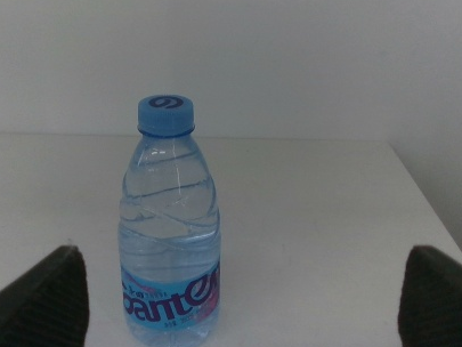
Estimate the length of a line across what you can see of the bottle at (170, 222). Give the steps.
Real span ≈ 6.3 cm
Opposite edges: (120, 222), (219, 222)
Span in pixels = 219 − 120 = 99 px
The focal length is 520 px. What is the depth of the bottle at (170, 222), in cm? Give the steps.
Distance = focal length × real span / span in pixels = 520 × 6.3 / 99 = 33.1 cm
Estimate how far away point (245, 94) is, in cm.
64.2
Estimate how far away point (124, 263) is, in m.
0.328
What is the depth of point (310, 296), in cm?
40.8
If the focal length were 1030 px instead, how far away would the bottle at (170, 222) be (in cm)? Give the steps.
Distance = focal length × real span / span in pixels = 1030 × 6.3 / 99 = 65.5 cm
